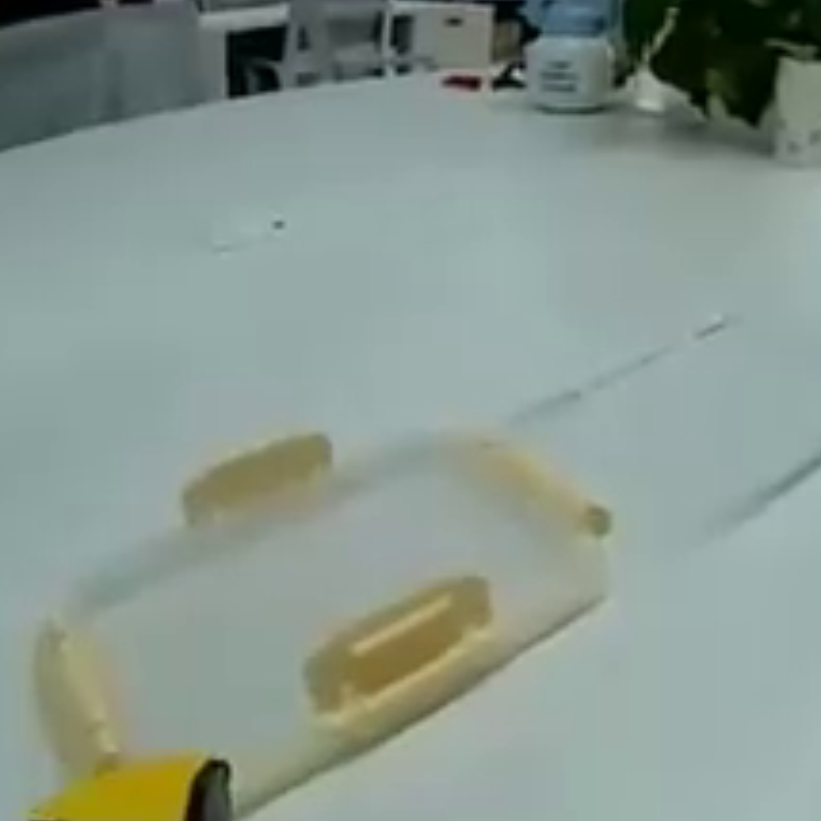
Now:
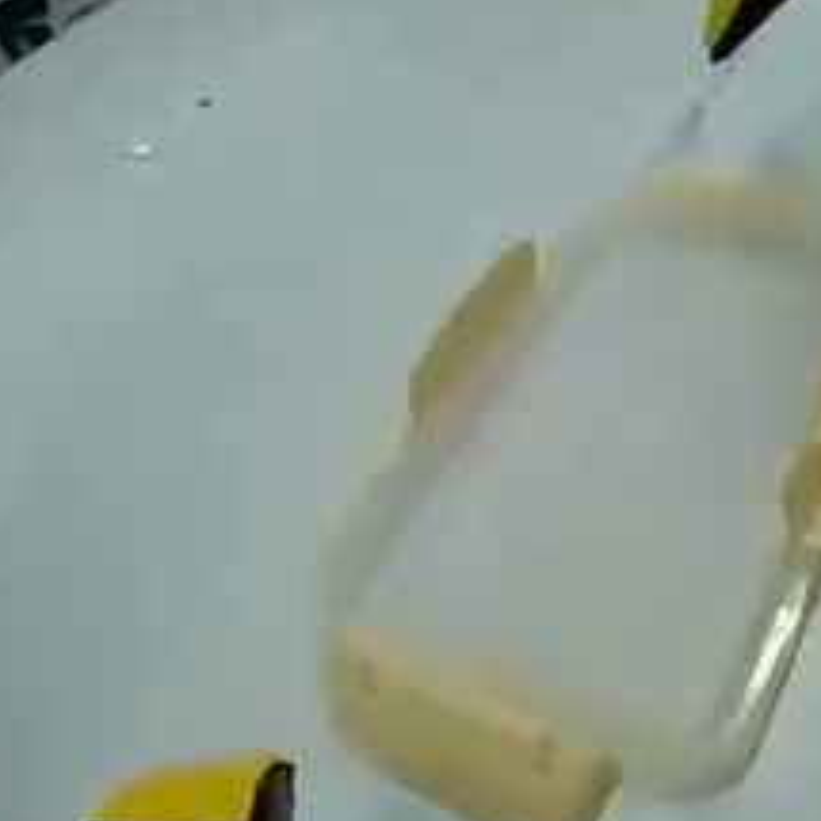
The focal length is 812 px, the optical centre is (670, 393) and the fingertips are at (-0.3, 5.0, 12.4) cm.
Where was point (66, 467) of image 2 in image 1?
[16, 443]
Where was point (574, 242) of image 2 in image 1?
[391, 451]
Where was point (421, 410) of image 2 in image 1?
[194, 515]
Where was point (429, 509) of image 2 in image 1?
[170, 585]
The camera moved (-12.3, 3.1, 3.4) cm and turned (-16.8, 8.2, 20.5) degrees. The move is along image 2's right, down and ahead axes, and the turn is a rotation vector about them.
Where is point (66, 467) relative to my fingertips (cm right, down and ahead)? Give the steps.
Same point in image 1: (16, 443)
Lens distortion: too large to triangulate
Estimated depth: about 21.6 cm
Right of the camera: about -20.3 cm
Down from the camera: about 2.5 cm
Offset = (right, down, depth) - fingertips = (-20.3, 2.5, 21.6) - (-0.3, 5.0, 12.4) = (-20.0, -2.5, 9.2) cm
Between the fingers? no
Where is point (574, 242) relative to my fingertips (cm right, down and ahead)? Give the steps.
Same point in image 1: (391, 451)
Lens distortion: small
Corrected for the turn = (391, 451) rotated by (16.8, -8.2, -20.5) degrees = (252, 335)
Parallax in x = 252 - 574 = -322 px
Pixels from centre = 252 - 670 = -418 px
Depth = (focal length * move right - pixels from centre * move ahead) / parallax = (812 * (-12.3) - (-418) * 3.4) / (-322) = (-9987.6 - (-1421.2)) / (-322) = -8566.4 / (-322) = 26.6 cm
Right of the camera = (x - centre x) * depth / focal length = (574 - 670) * 26.6 / 812 = -3.1 cm
Down from the camera = (y - centre y) * depth / focal length = (242 - 393) * 26.6 / 812 = -4.9 cm
Offset = (right, down, depth) - fingertips = (-3.1, -4.9, 26.6) - (-0.3, 5.0, 12.4) = (-2.8, -9.9, 14.2) cm
Between the fingers? no
